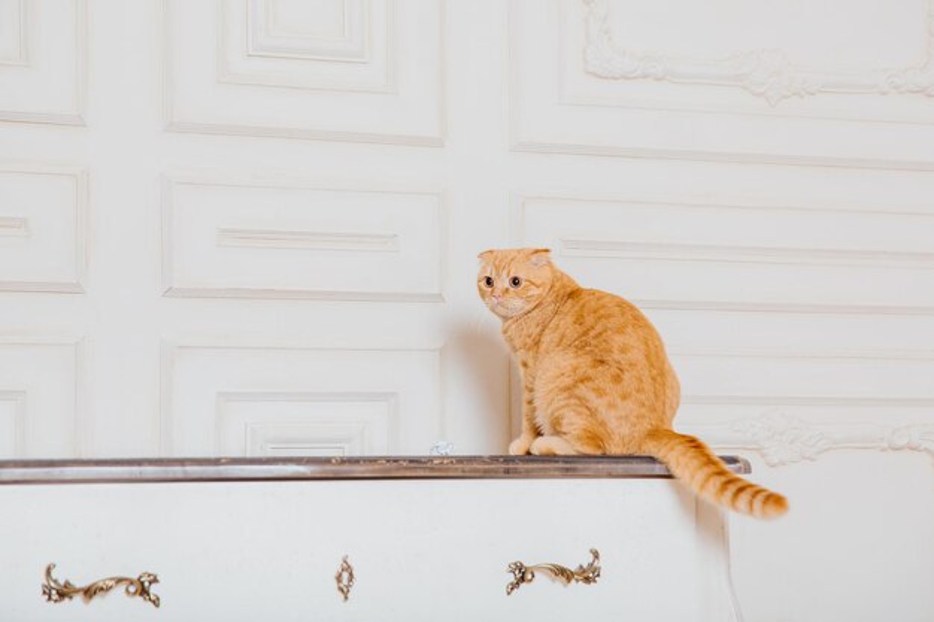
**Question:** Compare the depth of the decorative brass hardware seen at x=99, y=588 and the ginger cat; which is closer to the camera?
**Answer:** the decorative brass hardware

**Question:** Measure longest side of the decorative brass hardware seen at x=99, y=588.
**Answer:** about 13cm

